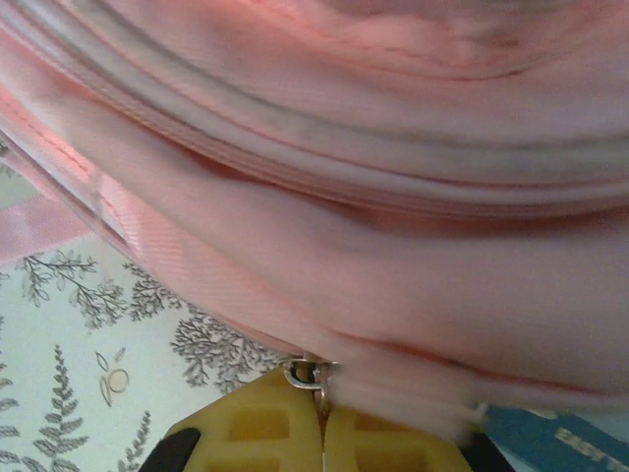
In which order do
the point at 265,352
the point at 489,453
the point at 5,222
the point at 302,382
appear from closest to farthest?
the point at 489,453
the point at 302,382
the point at 265,352
the point at 5,222

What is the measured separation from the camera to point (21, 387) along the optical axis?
0.13 metres

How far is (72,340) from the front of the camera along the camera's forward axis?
0.449 feet

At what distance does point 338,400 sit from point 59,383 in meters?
0.11

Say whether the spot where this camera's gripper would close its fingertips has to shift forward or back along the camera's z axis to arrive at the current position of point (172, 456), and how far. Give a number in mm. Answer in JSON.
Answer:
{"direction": "back", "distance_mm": 38}

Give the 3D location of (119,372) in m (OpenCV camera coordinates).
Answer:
(-0.068, 0.047, 0.131)

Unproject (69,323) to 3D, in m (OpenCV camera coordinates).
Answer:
(-0.091, 0.032, 0.139)

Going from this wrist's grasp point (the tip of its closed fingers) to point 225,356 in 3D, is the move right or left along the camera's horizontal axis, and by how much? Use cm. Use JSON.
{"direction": "left", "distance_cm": 3.2}

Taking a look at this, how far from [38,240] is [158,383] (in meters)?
0.08

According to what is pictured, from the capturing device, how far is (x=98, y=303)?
0.14m

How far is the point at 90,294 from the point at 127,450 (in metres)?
0.06

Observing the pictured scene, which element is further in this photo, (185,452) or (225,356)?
(225,356)

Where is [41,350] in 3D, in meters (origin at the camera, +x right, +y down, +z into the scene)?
(-0.099, 0.041, 0.137)

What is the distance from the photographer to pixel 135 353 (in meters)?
0.13

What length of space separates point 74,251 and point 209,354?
0.07 meters

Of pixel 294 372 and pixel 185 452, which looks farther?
pixel 294 372

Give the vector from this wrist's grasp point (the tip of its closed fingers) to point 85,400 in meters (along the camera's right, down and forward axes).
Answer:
(-0.080, 0.020, 0.036)

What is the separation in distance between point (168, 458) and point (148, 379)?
0.08 metres

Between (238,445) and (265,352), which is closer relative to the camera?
(238,445)

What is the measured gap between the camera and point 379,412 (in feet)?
0.23

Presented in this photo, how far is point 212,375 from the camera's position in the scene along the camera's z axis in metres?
0.13

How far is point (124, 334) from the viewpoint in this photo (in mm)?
136

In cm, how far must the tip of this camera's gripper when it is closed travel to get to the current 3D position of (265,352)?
4.0

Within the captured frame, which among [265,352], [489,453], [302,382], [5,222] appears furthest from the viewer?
[5,222]

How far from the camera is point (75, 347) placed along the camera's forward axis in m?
0.14

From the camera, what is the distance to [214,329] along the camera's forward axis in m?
0.13

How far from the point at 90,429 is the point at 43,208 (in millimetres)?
91
